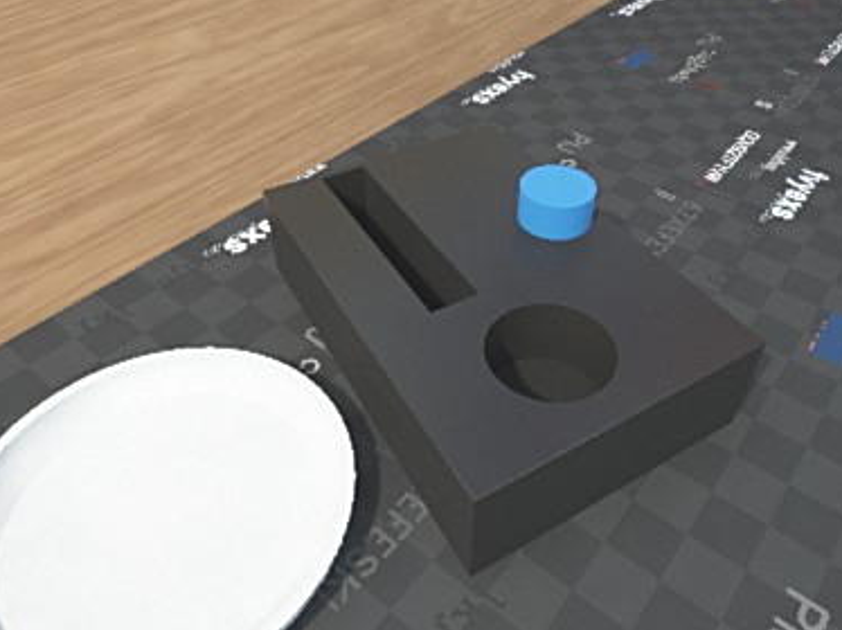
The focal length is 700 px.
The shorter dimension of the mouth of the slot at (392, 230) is 2.3 centimeters.
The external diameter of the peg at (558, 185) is 3.4 centimeters.
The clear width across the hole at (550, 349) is 5.1 centimeters.
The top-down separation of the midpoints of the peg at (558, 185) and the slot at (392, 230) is 7.6 centimeters.
